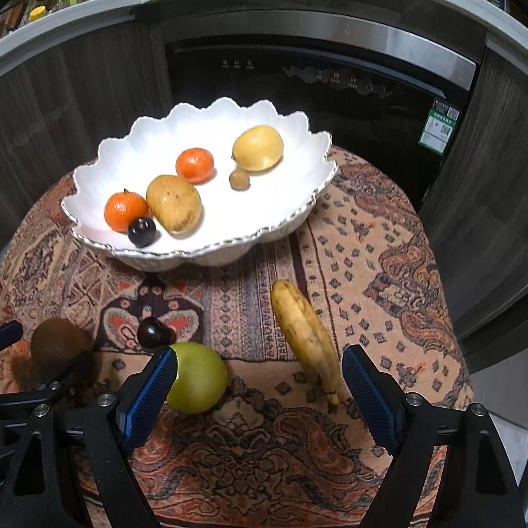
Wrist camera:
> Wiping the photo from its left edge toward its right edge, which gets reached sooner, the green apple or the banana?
the green apple
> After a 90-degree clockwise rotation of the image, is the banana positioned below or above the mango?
below
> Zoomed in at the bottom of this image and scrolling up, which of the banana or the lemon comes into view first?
the banana
